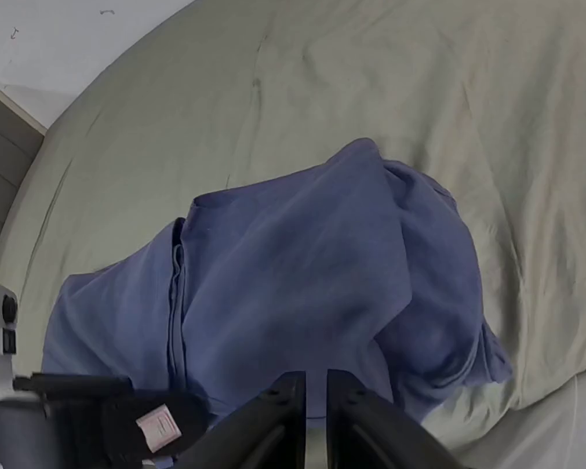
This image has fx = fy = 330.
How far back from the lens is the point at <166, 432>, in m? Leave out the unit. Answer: 0.142
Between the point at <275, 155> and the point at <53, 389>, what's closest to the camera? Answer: point at <53, 389>
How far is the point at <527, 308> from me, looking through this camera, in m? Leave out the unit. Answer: 0.143
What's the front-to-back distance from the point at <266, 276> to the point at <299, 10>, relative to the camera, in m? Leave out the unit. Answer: 0.216
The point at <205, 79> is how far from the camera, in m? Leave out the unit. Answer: 0.444
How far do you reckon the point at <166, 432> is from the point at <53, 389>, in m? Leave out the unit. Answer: 0.061
